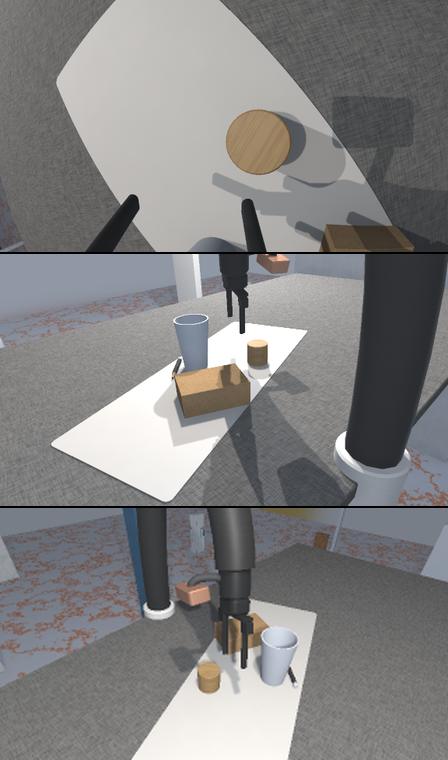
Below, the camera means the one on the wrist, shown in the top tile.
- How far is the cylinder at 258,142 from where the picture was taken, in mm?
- 156 millimeters.
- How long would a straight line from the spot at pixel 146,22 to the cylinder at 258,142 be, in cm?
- 18.3 centimeters.
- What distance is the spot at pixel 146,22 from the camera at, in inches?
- 8.9 inches.
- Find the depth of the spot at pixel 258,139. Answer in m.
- 0.156 meters.
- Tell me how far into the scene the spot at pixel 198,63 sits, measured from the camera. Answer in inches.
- 8.4 inches.
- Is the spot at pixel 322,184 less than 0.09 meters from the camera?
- No.
